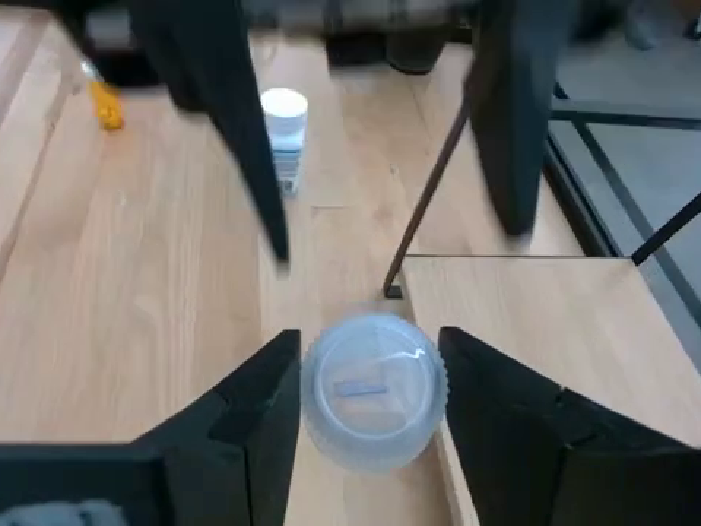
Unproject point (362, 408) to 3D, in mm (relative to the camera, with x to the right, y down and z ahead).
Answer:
(2, 29, 94)

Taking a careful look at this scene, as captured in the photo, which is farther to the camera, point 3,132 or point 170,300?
point 3,132

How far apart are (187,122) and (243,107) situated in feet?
1.229

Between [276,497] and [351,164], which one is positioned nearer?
[276,497]

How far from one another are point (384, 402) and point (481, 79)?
11.0 centimetres

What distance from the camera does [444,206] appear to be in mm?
453

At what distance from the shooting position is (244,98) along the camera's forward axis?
12.4 cm

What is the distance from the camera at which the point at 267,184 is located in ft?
0.405

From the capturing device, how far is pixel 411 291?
332mm

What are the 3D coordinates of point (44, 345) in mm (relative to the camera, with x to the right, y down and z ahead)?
(-206, 56, 304)

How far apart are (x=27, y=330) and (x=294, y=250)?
201 millimetres

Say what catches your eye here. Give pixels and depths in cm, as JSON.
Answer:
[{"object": "small raised shelf", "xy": [539, 336], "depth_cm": 32.9}]

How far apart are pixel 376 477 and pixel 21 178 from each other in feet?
1.211

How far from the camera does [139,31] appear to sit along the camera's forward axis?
119 millimetres

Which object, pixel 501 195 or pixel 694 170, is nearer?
pixel 501 195

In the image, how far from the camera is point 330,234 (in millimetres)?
408

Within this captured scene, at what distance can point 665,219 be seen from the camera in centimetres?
187.2

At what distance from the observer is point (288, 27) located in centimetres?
14.5
